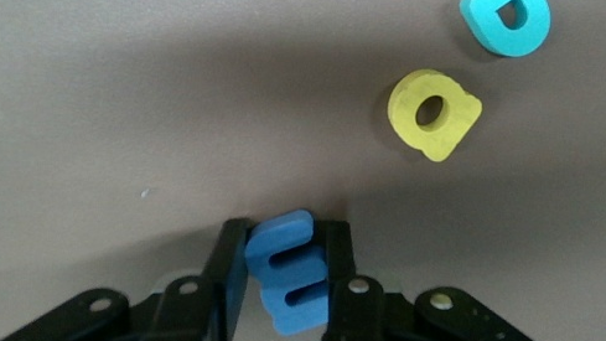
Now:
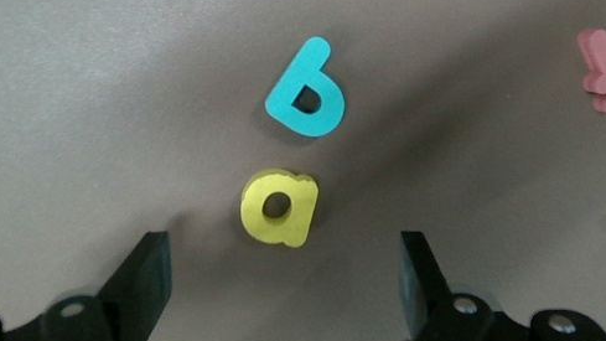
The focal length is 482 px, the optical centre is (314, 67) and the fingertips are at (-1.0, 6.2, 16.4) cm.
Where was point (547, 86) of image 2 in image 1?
out of view
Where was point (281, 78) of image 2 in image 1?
out of view
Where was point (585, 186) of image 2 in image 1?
out of view
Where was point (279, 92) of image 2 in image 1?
out of view
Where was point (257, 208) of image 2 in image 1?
[413, 105]
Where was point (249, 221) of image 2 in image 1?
[400, 114]
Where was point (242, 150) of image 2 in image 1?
[416, 39]
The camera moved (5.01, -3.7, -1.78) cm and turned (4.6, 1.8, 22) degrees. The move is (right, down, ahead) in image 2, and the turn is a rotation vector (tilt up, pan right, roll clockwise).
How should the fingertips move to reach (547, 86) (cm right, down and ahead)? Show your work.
Same point in image 1: out of view, so can't triangulate
Depth ≈ 18.7 cm
Right of the camera = (x - centre x) × depth / focal length = (547 - 314) × 18.7 / 482 = 9.0 cm
Down from the camera = (y - centre y) × depth / focal length = (86 - 67) × 18.7 / 482 = 0.7 cm
Offset = (right, down, depth) - fingertips = (9.0, 0.7, 18.7) - (-1.0, 6.2, 16.4) = (10.0, -5.5, 2.3) cm
Between the fingers? no
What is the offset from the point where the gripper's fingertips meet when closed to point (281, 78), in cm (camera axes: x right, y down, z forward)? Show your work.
Same point in image 1: out of view, so can't triangulate
Depth ≈ 16.5 cm
Right of the camera = (x - centre x) × depth / focal length = (281 - 314) × 16.5 / 482 = -1.1 cm
Down from the camera = (y - centre y) × depth / focal length = (78 - 67) × 16.5 / 482 = 0.4 cm
Offset = (right, down, depth) - fingertips = (-1.1, 0.4, 16.5) - (-1.0, 6.2, 16.4) = (-0.1, -5.8, 0.1) cm
Between the fingers? no
